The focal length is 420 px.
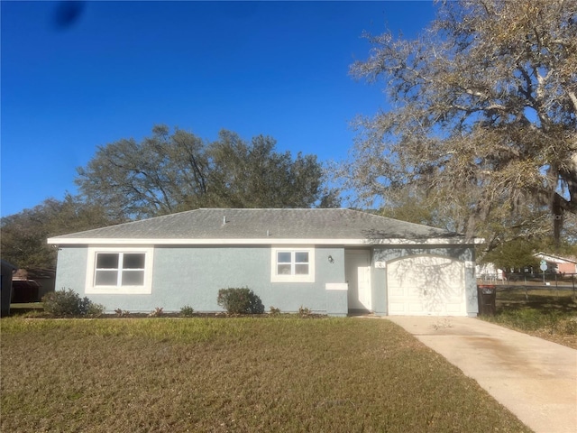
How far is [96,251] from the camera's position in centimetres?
1449

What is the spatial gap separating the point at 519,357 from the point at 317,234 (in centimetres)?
761

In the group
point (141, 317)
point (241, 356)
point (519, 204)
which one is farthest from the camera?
point (141, 317)

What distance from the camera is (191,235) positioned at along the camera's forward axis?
14.6m

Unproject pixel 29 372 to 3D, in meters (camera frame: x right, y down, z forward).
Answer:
(-4.17, 2.50, 6.77)

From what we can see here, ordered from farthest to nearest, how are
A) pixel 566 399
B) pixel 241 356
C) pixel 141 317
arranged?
pixel 141 317, pixel 241 356, pixel 566 399

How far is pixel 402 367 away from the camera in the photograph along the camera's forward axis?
7.12 meters

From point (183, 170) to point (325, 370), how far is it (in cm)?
2903

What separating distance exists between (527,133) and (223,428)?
10143 millimetres

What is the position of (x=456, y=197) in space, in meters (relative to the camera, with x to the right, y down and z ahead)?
(4.32, -0.50, 10.82)

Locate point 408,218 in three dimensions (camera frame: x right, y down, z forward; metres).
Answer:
(8.24, 0.15, 28.83)

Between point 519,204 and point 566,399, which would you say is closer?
point 566,399

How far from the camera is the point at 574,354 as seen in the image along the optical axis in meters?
8.50

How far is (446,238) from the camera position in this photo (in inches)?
556

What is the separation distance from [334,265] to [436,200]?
4535 mm

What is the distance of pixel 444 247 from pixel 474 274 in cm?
133

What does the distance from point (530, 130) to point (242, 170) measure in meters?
22.2

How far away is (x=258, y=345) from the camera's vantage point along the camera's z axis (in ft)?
28.9

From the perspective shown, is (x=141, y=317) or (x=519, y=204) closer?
(x=519, y=204)

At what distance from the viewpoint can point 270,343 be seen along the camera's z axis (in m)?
9.00

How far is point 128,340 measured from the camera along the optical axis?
9.31 meters

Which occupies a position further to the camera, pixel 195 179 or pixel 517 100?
pixel 195 179

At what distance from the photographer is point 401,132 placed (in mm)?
11836
